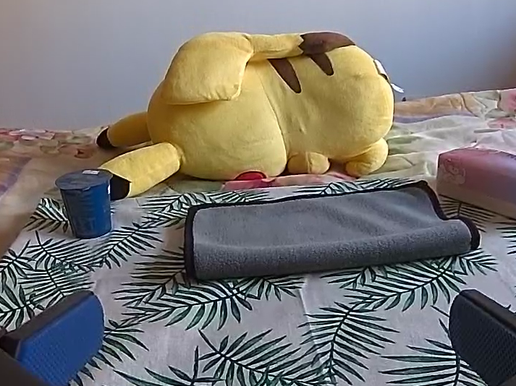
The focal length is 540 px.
### The blue cup and the yellow plush toy: which is further from the camera?
the yellow plush toy

### how long is the thing, the blue cup
7.7 cm

### How far does the grey towel lie from the point of view of this shot?
56.2 cm

